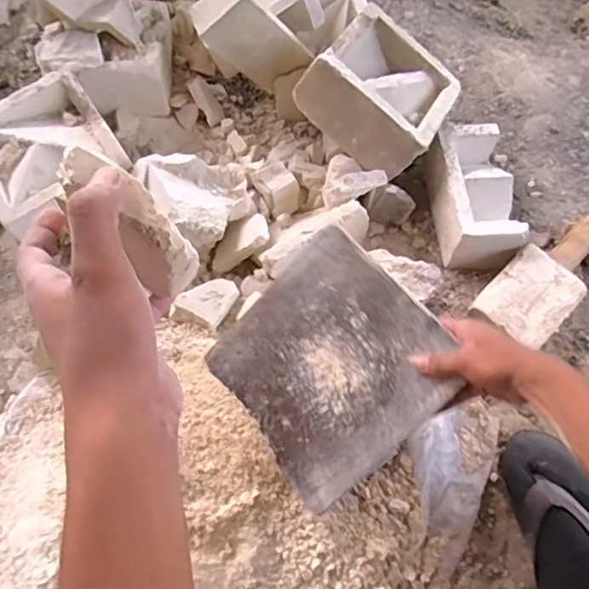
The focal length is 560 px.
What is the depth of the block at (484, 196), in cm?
85.6
